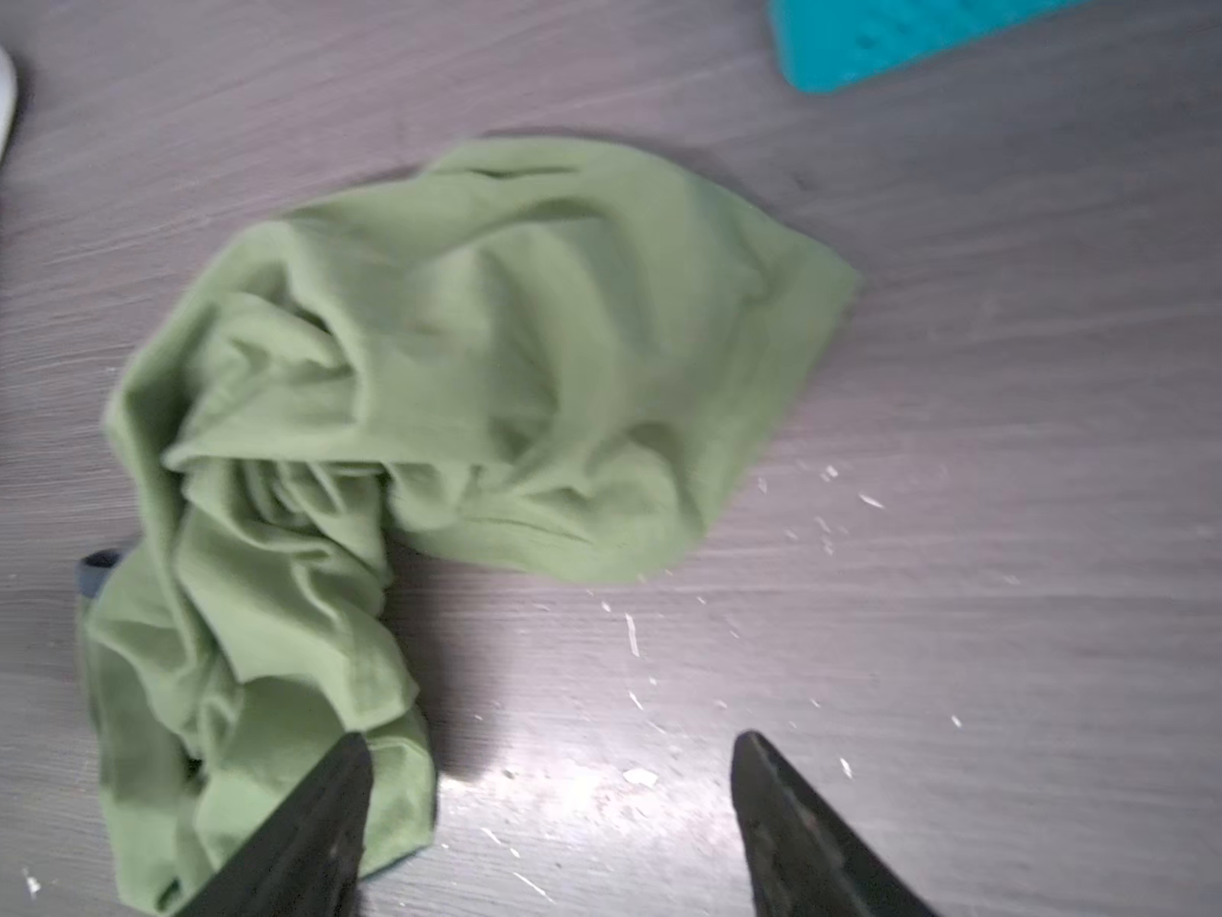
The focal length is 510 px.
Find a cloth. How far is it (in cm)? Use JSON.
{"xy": [497, 358], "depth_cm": 19.1}
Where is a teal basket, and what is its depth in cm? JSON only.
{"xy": [843, 40], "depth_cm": 17.9}
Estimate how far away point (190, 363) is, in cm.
21.1
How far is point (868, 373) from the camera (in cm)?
20.2
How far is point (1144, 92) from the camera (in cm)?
17.9
